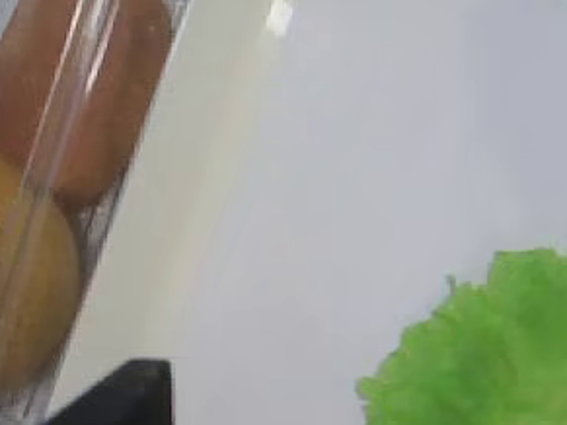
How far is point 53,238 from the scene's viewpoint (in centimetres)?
33.2

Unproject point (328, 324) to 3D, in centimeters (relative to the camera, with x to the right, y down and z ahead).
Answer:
(1.3, 3.2, 26.7)

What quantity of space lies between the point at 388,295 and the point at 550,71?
0.073 metres

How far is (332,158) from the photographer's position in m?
0.281

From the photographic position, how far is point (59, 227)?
1.107 feet

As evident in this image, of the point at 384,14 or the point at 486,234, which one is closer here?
the point at 486,234

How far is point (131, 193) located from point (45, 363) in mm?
73

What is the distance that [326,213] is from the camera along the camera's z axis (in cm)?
27.8

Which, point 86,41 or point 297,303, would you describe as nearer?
point 297,303

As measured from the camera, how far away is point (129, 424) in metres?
0.104

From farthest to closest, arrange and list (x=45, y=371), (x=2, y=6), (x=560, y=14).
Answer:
(x=2, y=6) → (x=45, y=371) → (x=560, y=14)

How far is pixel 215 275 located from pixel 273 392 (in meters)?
0.048

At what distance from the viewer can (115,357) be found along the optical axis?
314mm

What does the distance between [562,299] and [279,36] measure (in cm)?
15.1

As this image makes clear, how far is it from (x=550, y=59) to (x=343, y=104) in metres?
0.069

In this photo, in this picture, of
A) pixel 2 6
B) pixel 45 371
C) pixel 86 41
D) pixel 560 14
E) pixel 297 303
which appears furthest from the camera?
pixel 2 6

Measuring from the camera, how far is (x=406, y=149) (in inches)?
10.32

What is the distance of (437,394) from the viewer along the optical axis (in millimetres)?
211

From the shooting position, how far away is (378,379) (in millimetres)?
224

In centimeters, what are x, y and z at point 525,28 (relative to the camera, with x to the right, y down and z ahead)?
(6.3, -4.8, 24.3)

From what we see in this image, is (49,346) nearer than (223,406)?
No

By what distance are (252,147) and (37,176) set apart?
6.7cm

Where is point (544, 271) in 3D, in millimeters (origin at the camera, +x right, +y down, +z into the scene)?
(56, 13, 198)
